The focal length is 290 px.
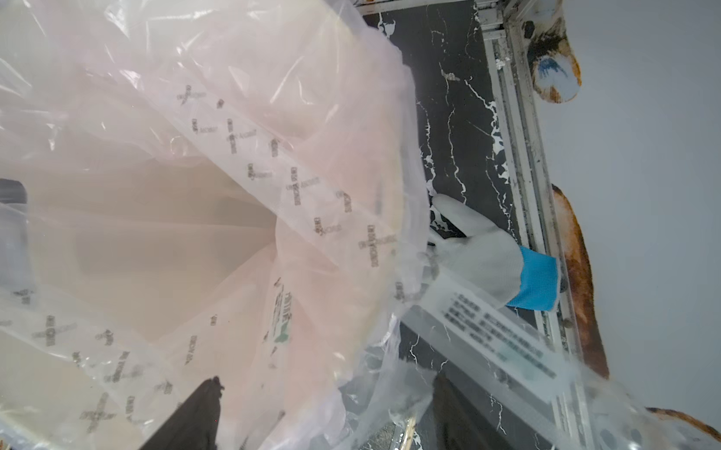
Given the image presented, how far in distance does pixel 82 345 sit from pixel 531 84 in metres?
0.531

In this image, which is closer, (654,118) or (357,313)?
(357,313)

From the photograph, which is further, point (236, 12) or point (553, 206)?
point (553, 206)

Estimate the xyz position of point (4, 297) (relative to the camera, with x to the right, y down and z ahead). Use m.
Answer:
(-0.146, 0.027, 0.102)

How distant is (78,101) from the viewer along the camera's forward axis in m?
0.126

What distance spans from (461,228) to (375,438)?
0.247m

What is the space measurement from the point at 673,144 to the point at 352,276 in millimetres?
354

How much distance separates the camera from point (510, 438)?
0.359 meters

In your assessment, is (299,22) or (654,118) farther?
(654,118)

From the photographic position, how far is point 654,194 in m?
0.321

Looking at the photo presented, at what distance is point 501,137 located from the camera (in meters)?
0.391

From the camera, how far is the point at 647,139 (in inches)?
12.62

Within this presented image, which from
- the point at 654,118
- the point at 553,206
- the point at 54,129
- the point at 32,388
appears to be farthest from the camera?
the point at 553,206

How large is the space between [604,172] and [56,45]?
0.478m

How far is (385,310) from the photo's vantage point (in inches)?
4.23

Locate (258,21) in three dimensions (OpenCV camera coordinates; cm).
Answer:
(-4.5, -8.3, 12.3)

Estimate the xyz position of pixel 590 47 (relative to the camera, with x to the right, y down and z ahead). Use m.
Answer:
(0.250, -0.183, 0.357)

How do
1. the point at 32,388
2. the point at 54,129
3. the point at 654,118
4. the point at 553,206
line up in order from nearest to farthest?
the point at 32,388 < the point at 54,129 < the point at 654,118 < the point at 553,206

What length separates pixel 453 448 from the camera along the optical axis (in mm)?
88

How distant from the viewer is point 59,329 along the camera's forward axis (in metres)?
0.106

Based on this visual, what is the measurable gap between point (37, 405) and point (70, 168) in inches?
4.06

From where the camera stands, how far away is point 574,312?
41.3 cm

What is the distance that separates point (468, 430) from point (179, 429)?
7.3cm
